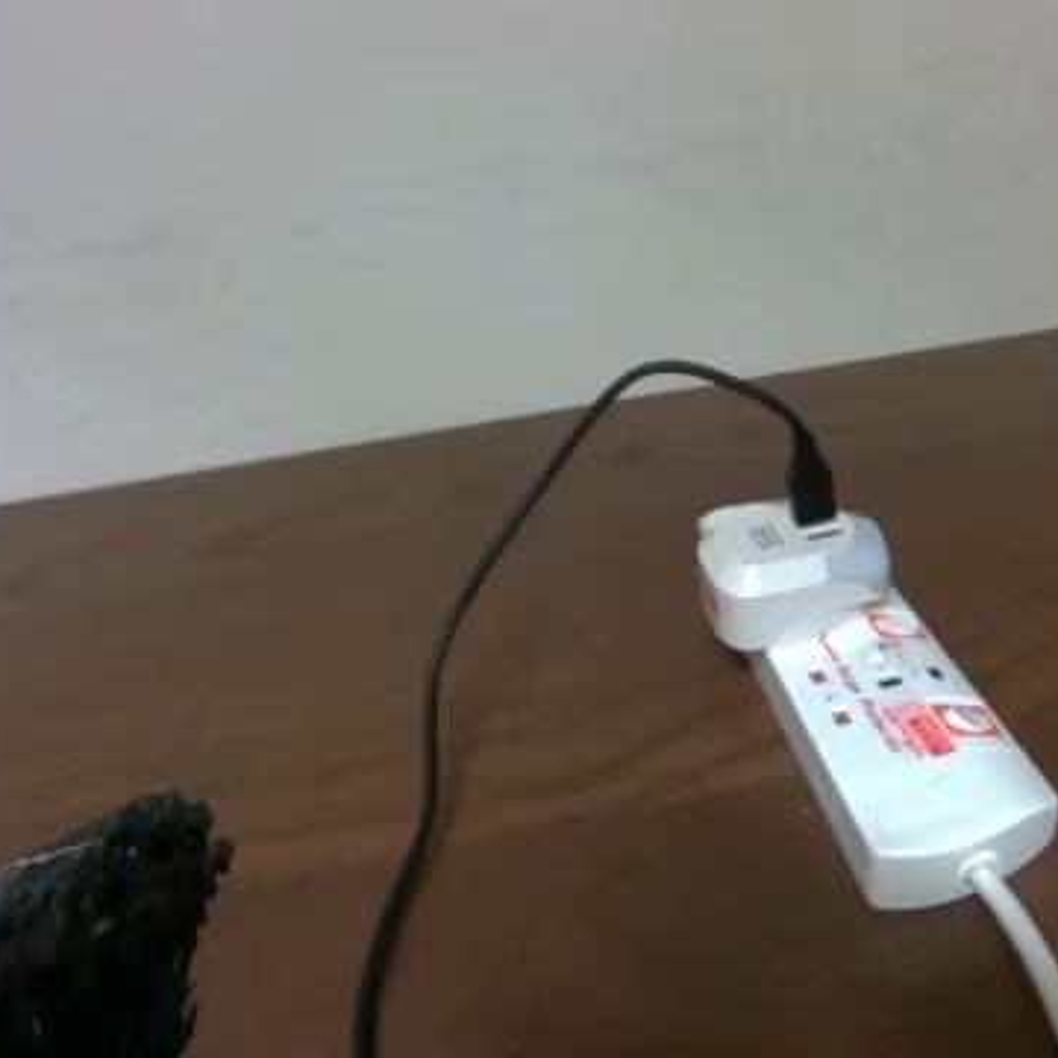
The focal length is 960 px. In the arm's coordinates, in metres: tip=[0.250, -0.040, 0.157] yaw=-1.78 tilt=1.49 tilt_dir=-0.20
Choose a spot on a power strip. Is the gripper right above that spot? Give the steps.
Power strip: at (938, 797)
Spot straight below the gripper: below the picture
Gap right in the picture ≈ 0.066 m
Gap up in the picture ≈ 0.142 m
Picture right, in the arm's axes = (cos(yaw), sin(yaw)) = (cos(-1.78), sin(-1.78)) = (-0.208, -0.978)
Picture up, in the arm's axes = (-sin(yaw), cos(yaw)) = (0.978, -0.208)
Move = gap right × picture right + gap up × picture up = 0.066 × (-0.208, -0.978) + 0.142 × (0.978, -0.208) = (0.125, -0.094) m
Goal = tip + move = (0.250, -0.040) + (0.125, -0.094) = (0.375, -0.134) m
Length of the move = √(0.125² + (-0.094)²) = 0.156 m
Lined up (within 0.02 m)? 0.156 ≥ 0.02, so no
